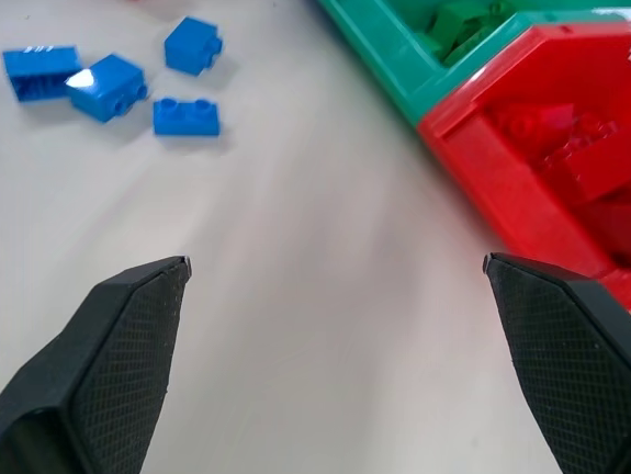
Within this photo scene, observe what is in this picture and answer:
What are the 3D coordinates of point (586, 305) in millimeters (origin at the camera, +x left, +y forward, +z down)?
(-43, 69, 11)

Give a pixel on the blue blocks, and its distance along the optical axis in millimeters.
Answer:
(188, 117), 217 millimeters

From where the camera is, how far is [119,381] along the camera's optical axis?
0.217 ft

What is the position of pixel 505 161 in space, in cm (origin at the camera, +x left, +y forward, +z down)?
(-8.9, 20.3, -3.5)

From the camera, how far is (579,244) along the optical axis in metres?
0.18

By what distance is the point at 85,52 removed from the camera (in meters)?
0.24

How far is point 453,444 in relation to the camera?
15.5cm

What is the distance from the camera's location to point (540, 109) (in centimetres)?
20.2

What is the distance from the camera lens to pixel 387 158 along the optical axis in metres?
0.24

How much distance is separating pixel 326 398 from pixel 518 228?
116mm

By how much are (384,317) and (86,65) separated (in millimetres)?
206

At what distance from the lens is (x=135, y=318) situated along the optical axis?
7.3 centimetres

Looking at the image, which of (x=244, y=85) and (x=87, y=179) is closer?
(x=87, y=179)

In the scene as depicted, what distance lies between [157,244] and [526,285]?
0.474 ft

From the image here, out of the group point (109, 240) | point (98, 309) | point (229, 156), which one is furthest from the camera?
point (229, 156)

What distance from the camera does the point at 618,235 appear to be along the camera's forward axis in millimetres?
176

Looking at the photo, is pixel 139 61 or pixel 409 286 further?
pixel 139 61

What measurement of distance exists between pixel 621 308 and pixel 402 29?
8.38 inches
